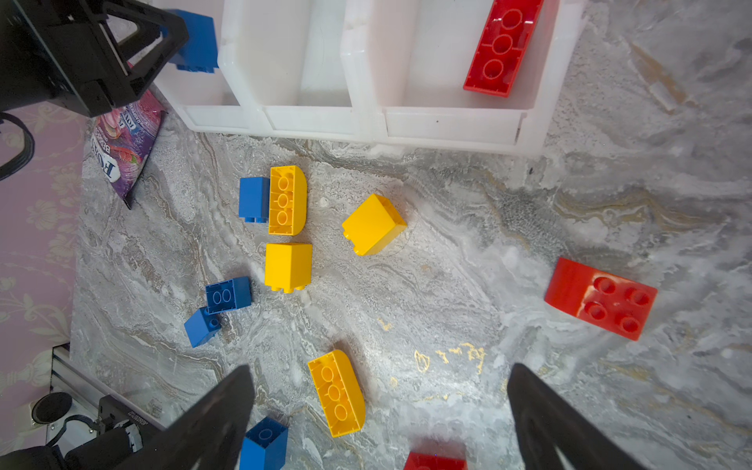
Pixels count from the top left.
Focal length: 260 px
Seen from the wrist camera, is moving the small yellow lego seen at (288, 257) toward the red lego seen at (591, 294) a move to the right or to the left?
right
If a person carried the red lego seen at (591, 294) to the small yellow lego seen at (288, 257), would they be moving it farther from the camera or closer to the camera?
farther
